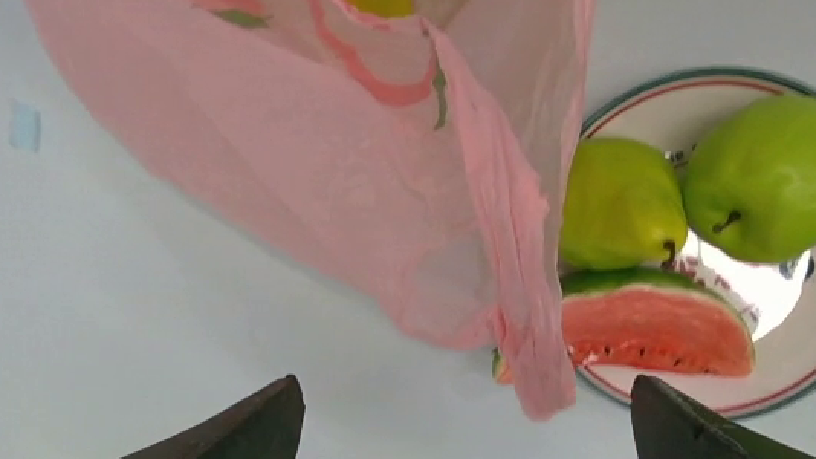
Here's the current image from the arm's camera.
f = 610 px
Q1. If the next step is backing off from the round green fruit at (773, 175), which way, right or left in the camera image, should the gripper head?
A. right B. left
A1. B

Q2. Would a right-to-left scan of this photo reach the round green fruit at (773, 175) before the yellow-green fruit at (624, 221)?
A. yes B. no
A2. A

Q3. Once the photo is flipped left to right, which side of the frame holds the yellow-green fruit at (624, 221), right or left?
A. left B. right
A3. A

